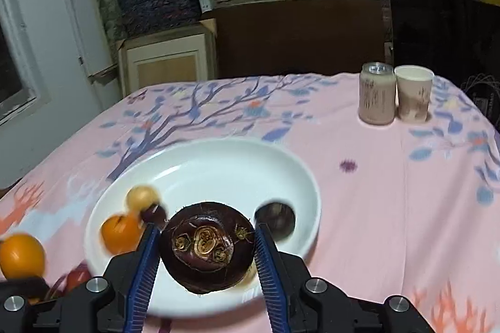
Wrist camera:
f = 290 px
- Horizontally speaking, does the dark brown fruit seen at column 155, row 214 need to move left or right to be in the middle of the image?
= right
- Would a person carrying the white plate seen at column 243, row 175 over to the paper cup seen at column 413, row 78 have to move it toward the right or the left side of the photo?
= right
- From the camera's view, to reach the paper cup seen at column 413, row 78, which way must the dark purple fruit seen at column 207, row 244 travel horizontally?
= right
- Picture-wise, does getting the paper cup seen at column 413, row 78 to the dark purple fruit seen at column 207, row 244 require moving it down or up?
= down
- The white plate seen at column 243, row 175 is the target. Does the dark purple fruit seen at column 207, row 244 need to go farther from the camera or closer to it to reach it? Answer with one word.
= farther
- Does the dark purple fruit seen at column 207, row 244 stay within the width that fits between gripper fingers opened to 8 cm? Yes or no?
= yes
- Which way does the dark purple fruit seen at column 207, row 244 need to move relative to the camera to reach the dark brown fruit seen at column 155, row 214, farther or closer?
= farther
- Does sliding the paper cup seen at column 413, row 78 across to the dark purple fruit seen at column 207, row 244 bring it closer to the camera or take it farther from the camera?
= closer
